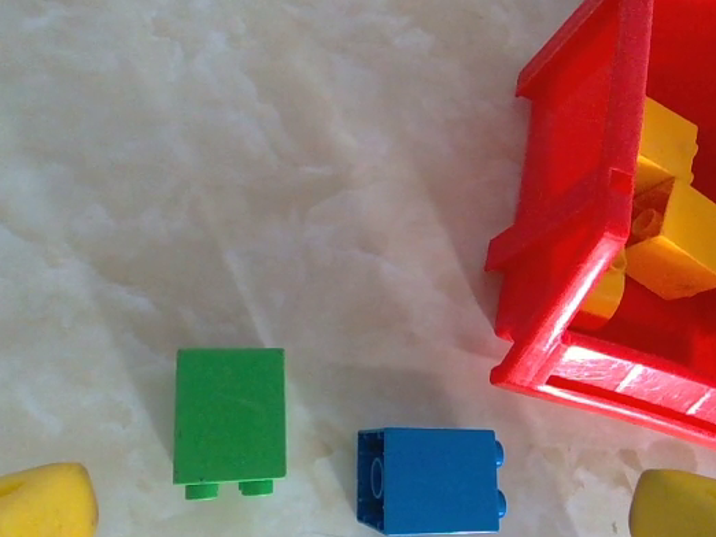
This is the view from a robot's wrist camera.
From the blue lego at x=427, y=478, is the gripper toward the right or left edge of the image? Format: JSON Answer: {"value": "left"}
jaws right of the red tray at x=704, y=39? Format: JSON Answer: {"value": false}
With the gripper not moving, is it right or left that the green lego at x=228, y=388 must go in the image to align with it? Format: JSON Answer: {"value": "right"}
